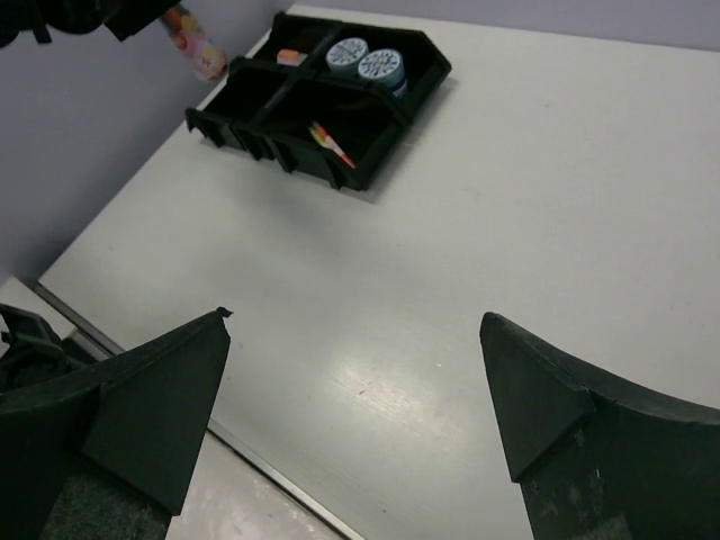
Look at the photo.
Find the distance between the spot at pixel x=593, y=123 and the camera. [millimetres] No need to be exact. 549 millimeters
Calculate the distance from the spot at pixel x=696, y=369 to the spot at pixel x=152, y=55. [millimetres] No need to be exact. 877 millimeters
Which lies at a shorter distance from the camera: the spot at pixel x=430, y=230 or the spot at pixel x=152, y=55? the spot at pixel x=430, y=230
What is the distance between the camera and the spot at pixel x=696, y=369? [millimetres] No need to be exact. 386 millimeters
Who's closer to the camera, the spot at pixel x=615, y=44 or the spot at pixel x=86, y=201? the spot at pixel x=615, y=44
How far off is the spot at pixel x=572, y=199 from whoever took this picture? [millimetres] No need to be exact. 503 millimeters
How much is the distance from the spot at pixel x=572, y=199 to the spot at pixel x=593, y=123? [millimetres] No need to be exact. 123 millimeters
